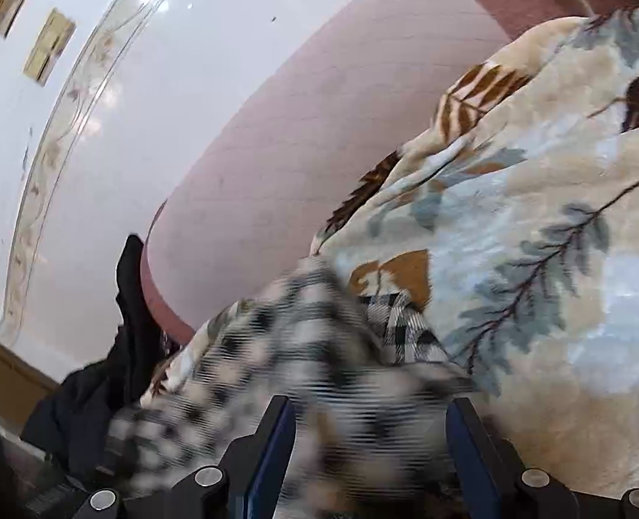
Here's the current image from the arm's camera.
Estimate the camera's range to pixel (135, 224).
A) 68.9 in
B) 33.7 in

B) 33.7 in

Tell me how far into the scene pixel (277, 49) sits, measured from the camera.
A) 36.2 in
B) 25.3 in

B) 25.3 in

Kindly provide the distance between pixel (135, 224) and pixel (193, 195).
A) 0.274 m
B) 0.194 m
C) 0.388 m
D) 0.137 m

C) 0.388 m

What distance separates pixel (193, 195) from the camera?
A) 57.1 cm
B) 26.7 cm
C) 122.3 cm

A) 57.1 cm

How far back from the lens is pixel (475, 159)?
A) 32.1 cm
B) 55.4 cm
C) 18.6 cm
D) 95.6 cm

A) 32.1 cm

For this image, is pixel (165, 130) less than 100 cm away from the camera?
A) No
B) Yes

B) Yes

